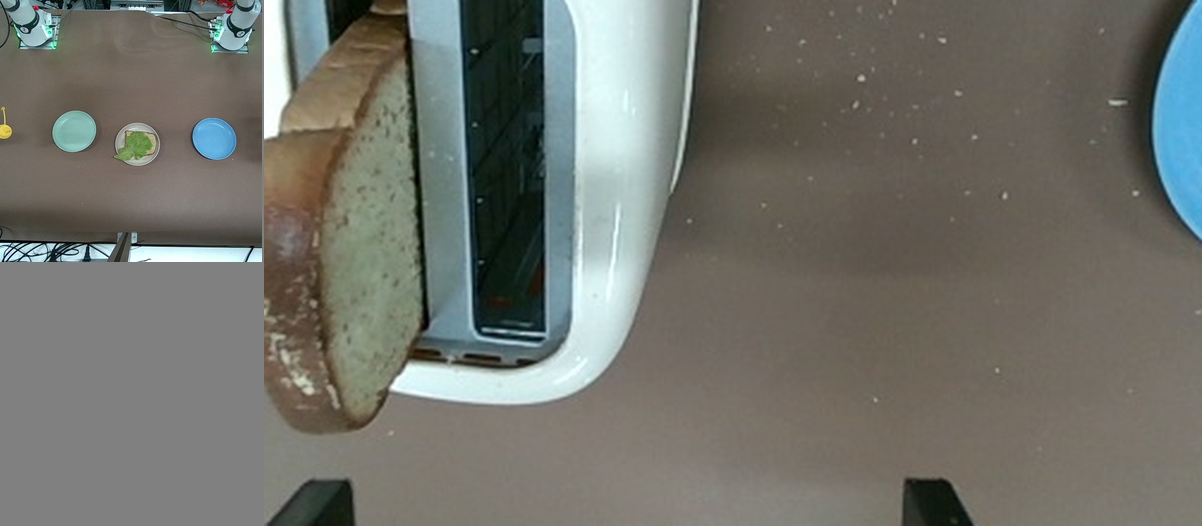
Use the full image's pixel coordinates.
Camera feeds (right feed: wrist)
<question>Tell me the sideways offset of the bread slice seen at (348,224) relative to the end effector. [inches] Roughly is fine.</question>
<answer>left by 3 in</answer>
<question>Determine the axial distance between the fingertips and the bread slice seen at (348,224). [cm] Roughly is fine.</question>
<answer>8 cm</answer>
